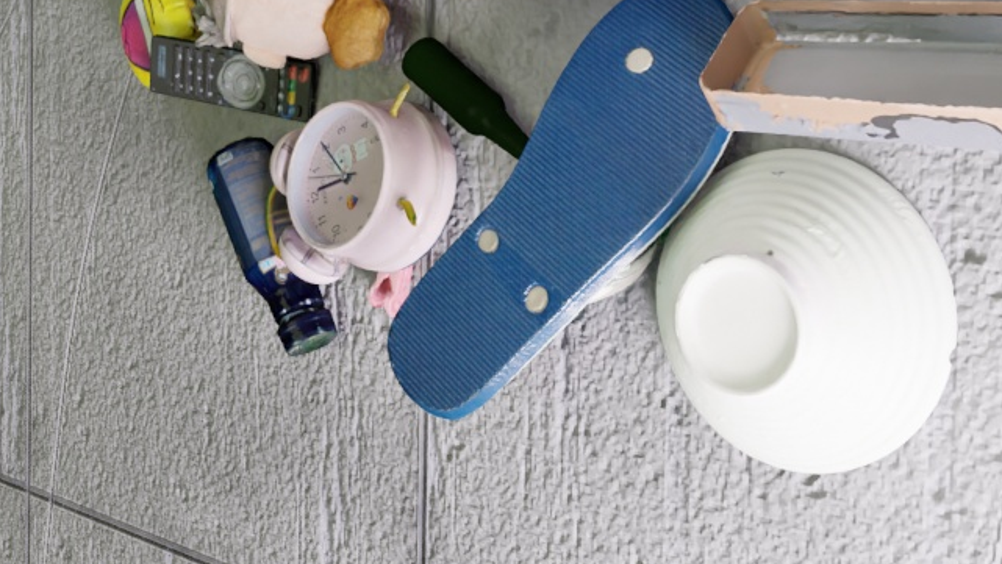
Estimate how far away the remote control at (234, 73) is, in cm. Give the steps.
Edges: (151, 65), (317, 93)
Physical span across the line of sight ~ 12.6 cm
Apparent span = sqrt((317 - 151)**2 + (93 - 65)**2) = 168 px
Focal length ~ 1430 px
Depth = focal length * physical span / apparent span = 1430 * 12.6 / 168 = 107.2 cm
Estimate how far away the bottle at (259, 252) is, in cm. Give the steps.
Edges: (231, 142), (308, 353)
Physical span across the line of sight ~ 16.2 cm
Apparent span = sqrt((308 - 231)**2 + (353 - 142)**2) = 225 px
Depth = focal length * physical span / apparent span = 1430 * 16.2 / 225 = 103.0 cm
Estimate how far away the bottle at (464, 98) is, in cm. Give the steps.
Edges: (408, 47), (524, 148)
Physical span across the line of sight ~ 9.9 cm
Apparent span = sqrt((524 - 408)**2 + (148 - 47)**2) = 154 px
Depth = focal length * physical span / apparent span = 1430 * 9.9 / 154 = 91.9 cm
